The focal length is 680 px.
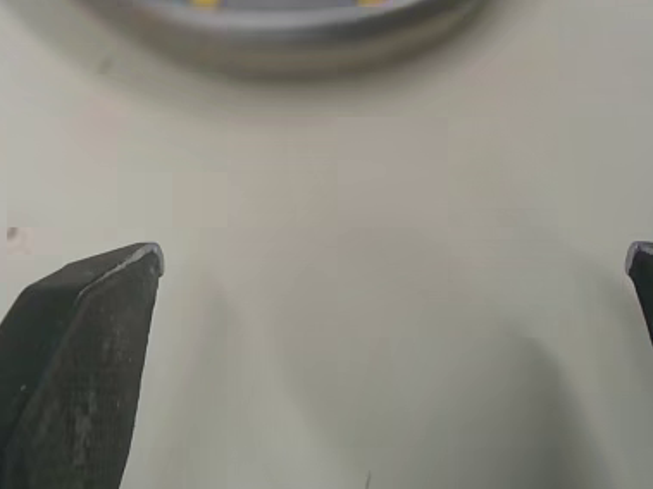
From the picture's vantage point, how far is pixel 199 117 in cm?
13.7

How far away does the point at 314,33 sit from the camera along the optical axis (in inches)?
4.91

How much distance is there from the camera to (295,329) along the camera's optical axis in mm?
119

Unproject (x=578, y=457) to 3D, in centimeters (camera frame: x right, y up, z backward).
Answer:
(4.0, -3.4, -11.0)

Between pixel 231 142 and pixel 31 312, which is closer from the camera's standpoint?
pixel 31 312

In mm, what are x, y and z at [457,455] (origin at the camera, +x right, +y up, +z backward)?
(21, -34, -111)

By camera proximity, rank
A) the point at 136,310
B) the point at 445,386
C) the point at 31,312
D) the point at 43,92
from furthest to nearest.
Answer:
the point at 43,92 → the point at 445,386 → the point at 136,310 → the point at 31,312

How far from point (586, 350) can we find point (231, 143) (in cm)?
7.6

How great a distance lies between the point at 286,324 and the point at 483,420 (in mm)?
36

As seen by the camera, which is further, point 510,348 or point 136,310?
point 510,348

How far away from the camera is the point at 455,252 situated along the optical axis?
125mm

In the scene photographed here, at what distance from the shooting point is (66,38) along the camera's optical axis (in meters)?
0.15

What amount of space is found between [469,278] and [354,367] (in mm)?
27

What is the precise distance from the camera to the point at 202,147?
13.4 cm

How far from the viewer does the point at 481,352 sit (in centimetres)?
11.7

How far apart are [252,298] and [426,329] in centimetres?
3.1

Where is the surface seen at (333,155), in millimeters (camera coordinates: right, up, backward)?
(1, 18, -134)

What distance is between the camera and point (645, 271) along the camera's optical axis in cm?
9.8

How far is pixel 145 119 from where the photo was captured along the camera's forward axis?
5.37 inches

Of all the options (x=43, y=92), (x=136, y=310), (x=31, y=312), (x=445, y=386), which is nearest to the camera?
(x=31, y=312)

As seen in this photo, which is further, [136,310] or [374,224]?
[374,224]

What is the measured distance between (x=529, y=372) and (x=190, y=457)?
2.25 inches

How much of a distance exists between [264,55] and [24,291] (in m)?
0.07
